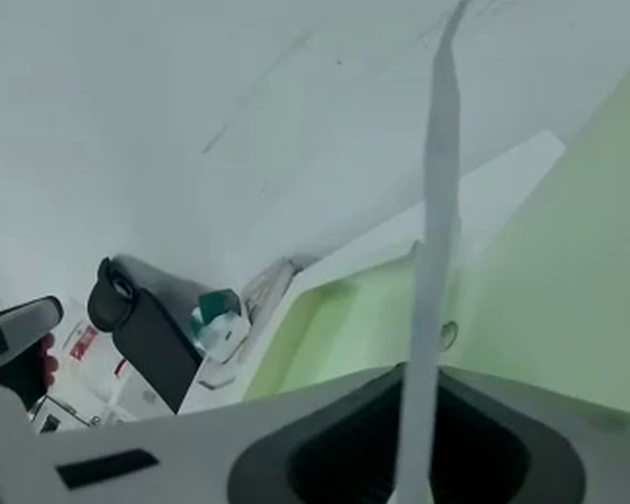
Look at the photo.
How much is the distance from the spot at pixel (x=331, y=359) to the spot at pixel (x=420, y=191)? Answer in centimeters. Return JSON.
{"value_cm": 32.2}
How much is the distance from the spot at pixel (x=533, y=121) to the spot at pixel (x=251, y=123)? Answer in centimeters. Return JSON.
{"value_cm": 48.8}
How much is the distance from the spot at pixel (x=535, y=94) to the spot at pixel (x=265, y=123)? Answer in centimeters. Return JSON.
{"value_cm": 45.9}
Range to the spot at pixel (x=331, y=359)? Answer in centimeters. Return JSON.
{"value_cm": 36.3}
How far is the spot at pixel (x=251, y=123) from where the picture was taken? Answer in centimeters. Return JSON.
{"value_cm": 52.1}
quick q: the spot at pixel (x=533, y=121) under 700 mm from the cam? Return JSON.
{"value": true}
